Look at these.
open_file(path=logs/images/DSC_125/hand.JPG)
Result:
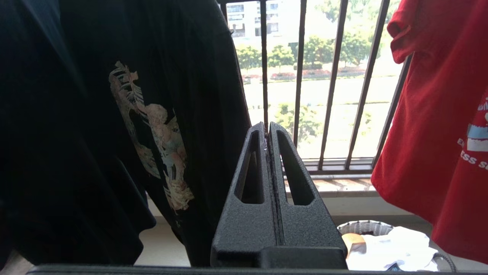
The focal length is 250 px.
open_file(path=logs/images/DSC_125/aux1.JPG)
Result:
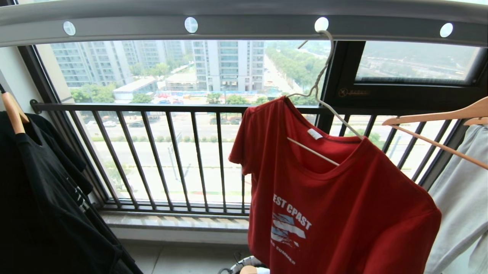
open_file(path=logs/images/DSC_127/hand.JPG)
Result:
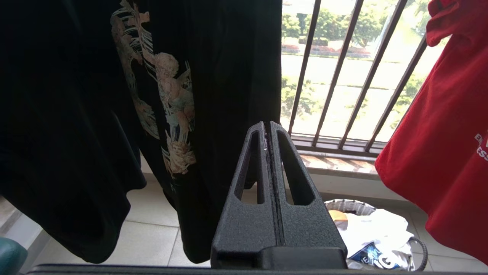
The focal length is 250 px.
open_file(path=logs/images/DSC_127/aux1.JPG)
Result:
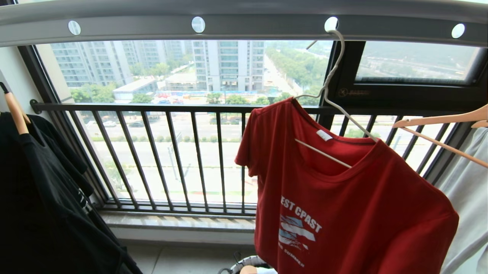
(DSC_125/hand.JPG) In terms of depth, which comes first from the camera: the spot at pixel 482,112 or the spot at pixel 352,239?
The spot at pixel 482,112
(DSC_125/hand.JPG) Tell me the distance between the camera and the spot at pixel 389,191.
0.614 m
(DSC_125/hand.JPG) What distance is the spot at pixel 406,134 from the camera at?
0.564 m
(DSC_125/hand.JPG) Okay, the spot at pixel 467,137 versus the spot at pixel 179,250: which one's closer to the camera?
The spot at pixel 467,137
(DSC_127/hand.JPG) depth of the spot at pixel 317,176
1.016 m
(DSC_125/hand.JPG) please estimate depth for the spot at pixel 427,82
0.499 m
